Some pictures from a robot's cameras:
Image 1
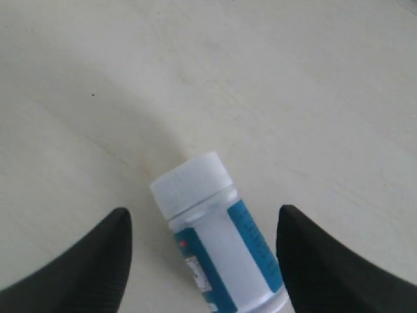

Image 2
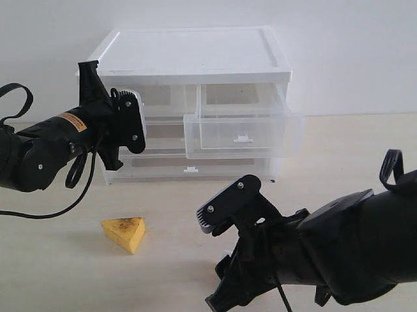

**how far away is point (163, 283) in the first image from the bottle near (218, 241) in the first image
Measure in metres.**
0.053 m

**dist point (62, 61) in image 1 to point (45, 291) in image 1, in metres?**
0.145 m

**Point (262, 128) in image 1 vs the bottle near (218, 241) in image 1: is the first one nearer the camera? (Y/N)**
N

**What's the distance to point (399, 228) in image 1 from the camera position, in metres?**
0.184 m

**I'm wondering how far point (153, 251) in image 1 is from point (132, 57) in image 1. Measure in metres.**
0.109 m

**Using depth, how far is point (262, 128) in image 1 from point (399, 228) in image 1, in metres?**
0.096 m

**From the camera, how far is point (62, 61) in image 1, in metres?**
0.181 m

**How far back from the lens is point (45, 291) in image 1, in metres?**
0.068 m

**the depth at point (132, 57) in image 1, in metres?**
0.188 m

